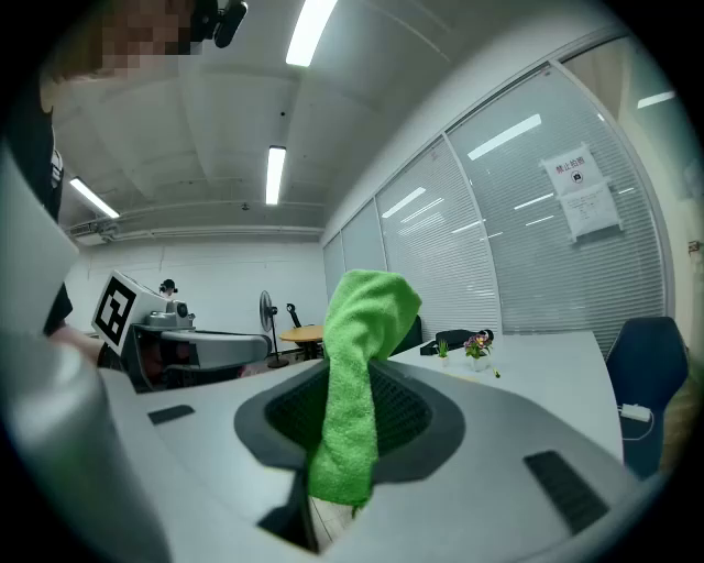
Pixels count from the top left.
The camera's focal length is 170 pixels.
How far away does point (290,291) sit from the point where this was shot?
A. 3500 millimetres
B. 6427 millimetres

A. 3500 millimetres

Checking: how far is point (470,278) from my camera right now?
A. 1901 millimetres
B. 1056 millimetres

B. 1056 millimetres

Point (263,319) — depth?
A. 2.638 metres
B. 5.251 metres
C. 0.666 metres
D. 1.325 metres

A. 2.638 metres

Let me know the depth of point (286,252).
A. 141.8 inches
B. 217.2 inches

A. 141.8 inches

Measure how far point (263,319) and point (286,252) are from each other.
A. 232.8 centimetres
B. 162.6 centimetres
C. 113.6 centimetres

B. 162.6 centimetres

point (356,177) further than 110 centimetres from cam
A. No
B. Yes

B. Yes

